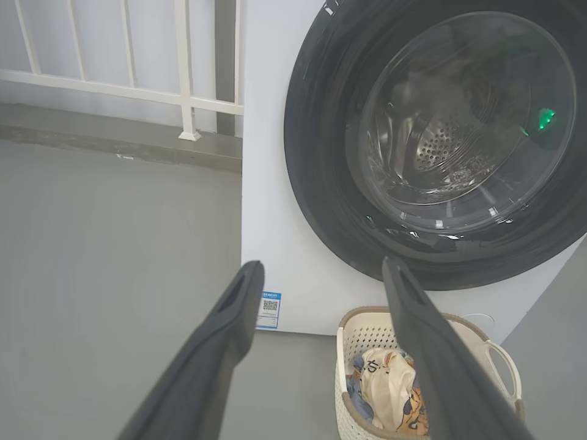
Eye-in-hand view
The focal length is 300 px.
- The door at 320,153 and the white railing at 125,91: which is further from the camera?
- the white railing
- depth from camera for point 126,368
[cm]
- 55.0 centimetres
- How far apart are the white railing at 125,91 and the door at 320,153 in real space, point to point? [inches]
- 41.0 inches
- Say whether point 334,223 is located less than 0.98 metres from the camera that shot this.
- yes
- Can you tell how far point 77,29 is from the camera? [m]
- 1.000 metres
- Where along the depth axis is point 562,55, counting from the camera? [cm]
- 30.4 centimetres
